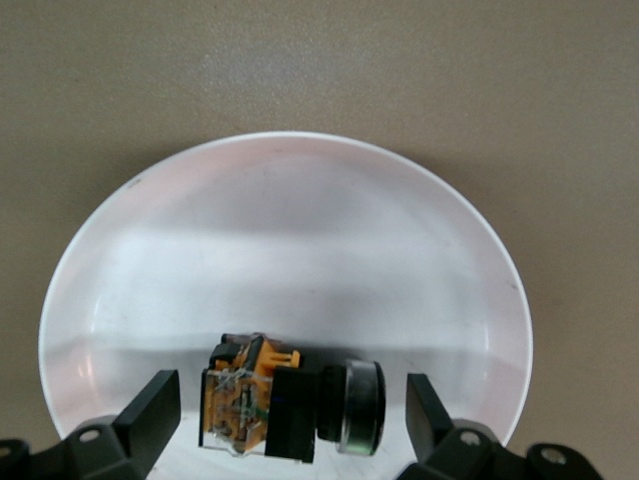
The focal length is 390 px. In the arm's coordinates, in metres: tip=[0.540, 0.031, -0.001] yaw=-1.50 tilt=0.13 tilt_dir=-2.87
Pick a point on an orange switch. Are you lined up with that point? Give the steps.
Orange switch: pixel (254, 404)
Where the gripper would land: (296, 382)
Error right in the picture ≈ -0.014 m
Error up in the picture ≈ 0.009 m (as if seen from straight overhead; perspective puts the point's pixel below the landing spot)
Picture right, in the arm's axes = (cos(yaw), sin(yaw)) = (cos(-1.50), sin(-1.50)) = (0.071, -0.997)
Picture up, in the arm's axes = (-sin(yaw), cos(yaw)) = (0.997, 0.071)
Move = error right · picture right + error up · picture up = -0.014 · (0.071, -0.997) + 0.009 · (0.997, 0.071) = (0.008, 0.015) m
Goal = tip + move = (0.540, 0.031) + (0.008, 0.015) = (0.548, 0.046) m
Distance to move = √(0.008² + 0.015²) = 0.017 m
Lined up (within 0.02 m)? 0.017 < 0.02, so yes
